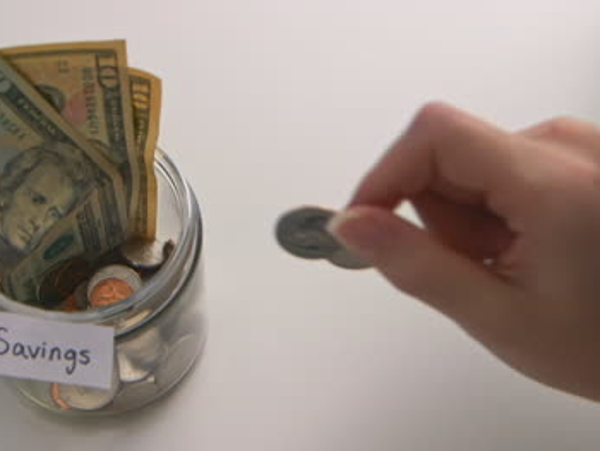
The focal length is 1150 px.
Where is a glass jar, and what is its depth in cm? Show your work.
Position in the image: (136, 318)
Opposite edges: (40, 403), (201, 222)
Size in pixels = √((201 − 40)² + (403 − 222)²) = 242 px
Real size ≈ 8.5 cm
Distance from the camera = focal length × real size / size in pixels = 1150 × 8.5 / 242 = 40.4 cm
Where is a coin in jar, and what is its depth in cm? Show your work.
Position in the image: (112, 285)
Opposite edges: (88, 295), (138, 275)
Size in pixels = √((138 − 88)² + (295 − 275)²) = 54 px
Real size ≈ 2.0 cm
Distance from the camera = focal length × real size / size in pixels = 1150 × 2.0 / 54 = 42.6 cm
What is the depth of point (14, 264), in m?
0.41
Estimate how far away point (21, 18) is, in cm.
52.6
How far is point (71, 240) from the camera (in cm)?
41.8
